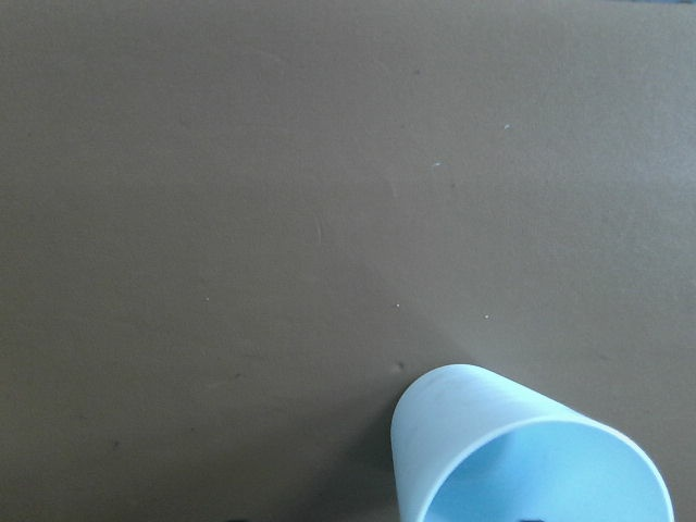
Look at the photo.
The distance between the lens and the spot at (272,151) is 8 inches.
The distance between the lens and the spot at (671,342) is 9 inches.
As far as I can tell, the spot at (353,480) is 9 inches from the camera.
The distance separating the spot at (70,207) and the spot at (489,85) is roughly 7 inches.
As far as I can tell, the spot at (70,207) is 8 inches from the camera.
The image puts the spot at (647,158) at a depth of 9 inches.
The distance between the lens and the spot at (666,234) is 9 inches.
